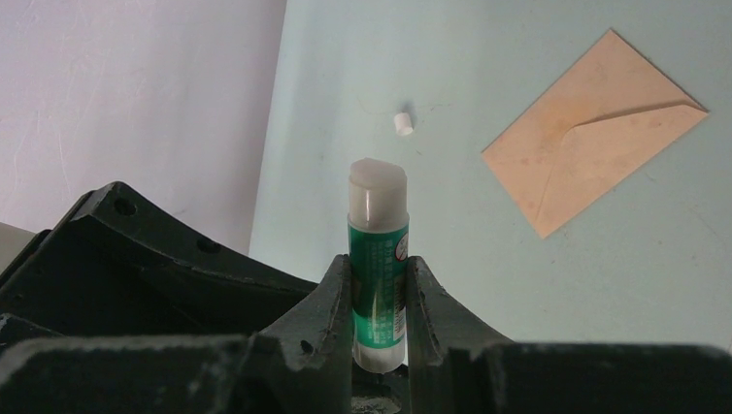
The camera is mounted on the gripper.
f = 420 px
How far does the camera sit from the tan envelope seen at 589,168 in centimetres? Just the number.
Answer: 36.1
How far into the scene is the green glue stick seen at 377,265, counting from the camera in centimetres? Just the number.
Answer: 12.6
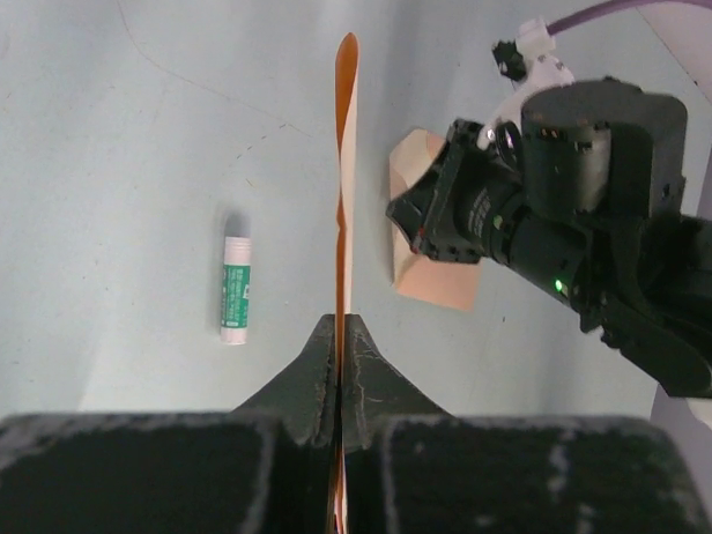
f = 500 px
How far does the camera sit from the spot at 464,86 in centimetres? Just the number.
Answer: 51.3
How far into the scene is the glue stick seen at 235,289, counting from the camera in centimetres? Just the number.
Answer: 37.0
